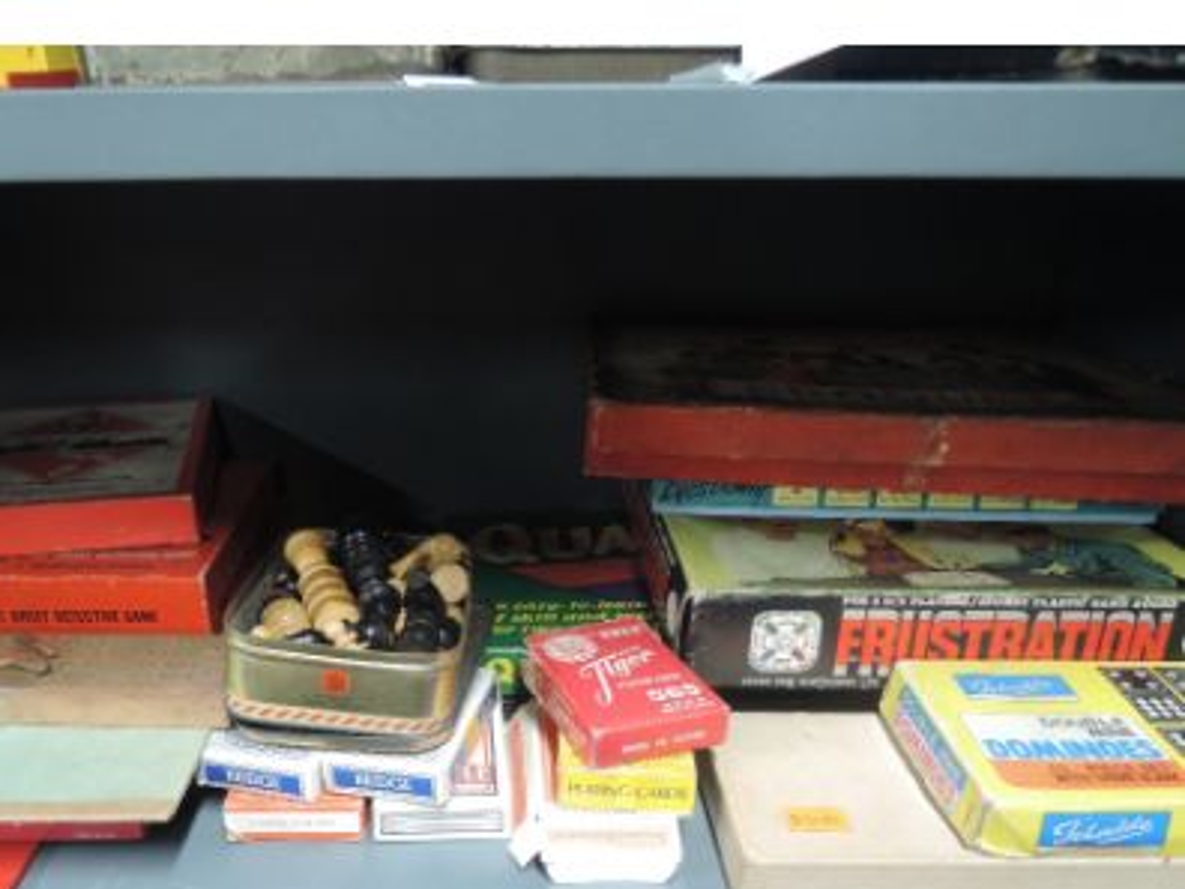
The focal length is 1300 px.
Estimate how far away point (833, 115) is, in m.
0.500
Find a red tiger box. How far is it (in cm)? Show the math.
Location: (620, 692)
Endpoints: (531, 657), (725, 734)
Span in pixels = √((725 - 531)² + (734 - 657)²) = 209 px
Physical span ≈ 9.9 cm
Distance from the camera = focal length · physical span / span in pixels = 1300 · 9.9 / 209 = 61.6 cm
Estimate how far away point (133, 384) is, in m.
0.905
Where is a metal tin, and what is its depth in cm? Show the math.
Location: (345, 683)
Endpoints: (228, 668), (459, 698)
Span in pixels = √((459 - 228)² + (698 - 668)²) = 233 px
Physical span ≈ 11.0 cm
Distance from the camera = focal length · physical span / span in pixels = 1300 · 11.0 / 233 = 61.4 cm
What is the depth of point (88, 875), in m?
0.613
